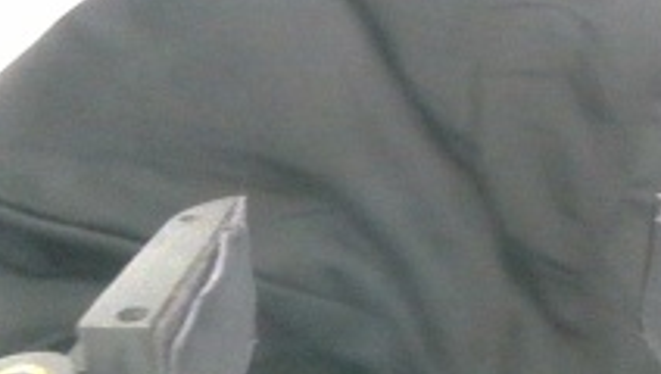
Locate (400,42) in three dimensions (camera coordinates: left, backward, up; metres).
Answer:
(-0.022, -0.210, 0.045)

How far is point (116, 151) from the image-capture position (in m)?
0.171

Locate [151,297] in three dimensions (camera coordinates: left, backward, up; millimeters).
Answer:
(19, -76, -12)

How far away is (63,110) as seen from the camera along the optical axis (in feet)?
0.557

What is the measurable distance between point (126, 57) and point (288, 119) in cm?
4.4

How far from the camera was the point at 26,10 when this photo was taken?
0.191 meters

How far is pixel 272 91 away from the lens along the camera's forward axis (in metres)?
0.187

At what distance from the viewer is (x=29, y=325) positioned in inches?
5.42

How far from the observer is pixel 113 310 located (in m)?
0.073

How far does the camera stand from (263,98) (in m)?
0.186

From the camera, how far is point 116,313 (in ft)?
0.237

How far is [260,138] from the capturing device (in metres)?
0.181

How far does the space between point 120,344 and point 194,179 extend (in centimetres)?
10.8

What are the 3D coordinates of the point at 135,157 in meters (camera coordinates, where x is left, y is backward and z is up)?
(0.048, -0.172, 0.007)
